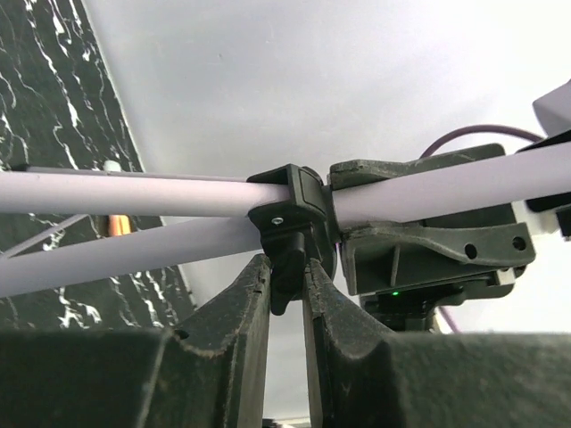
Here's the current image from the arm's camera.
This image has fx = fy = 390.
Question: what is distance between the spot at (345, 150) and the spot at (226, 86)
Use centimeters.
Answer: 20.8 centimeters

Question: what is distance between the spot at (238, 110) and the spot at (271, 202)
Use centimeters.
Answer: 49.1 centimeters

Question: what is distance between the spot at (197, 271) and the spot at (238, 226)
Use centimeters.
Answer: 57.0 centimeters

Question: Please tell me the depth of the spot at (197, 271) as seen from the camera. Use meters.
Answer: 0.706 meters

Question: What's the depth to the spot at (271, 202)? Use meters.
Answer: 0.138 meters

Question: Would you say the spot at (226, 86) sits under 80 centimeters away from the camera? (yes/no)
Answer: yes

